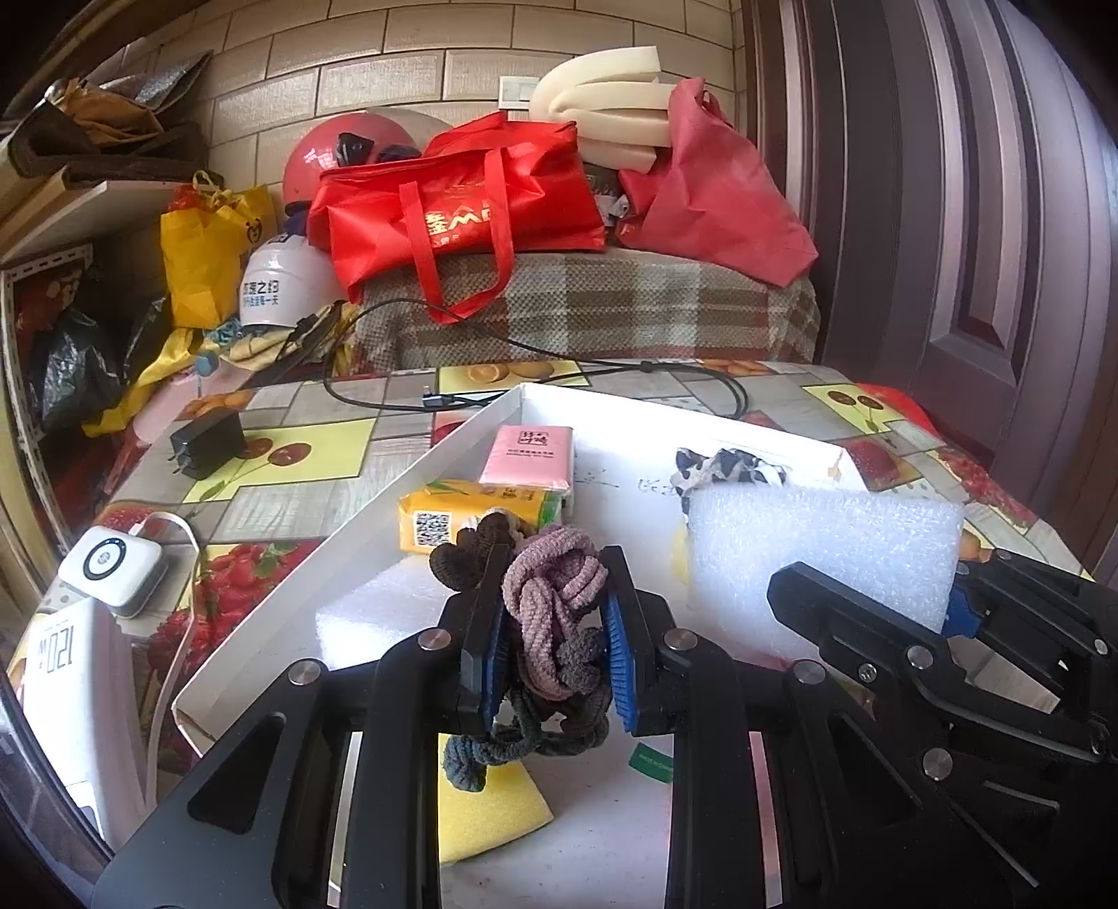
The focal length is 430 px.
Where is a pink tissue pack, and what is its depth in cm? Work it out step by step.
Position in the image: (530, 456)
Endpoints: (490, 451), (572, 460)
Apparent span = sqrt((572 - 490)^2 + (460 - 451)^2) = 82 px
True span: about 4.7 cm
Depth = focal length * true span / apparent span = 430 * 4.7 / 82 = 24.6 cm
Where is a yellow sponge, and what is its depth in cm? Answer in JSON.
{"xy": [475, 821], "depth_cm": 8.5}
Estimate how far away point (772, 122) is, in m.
0.57
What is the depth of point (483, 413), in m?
0.27
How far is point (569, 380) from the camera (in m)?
0.45
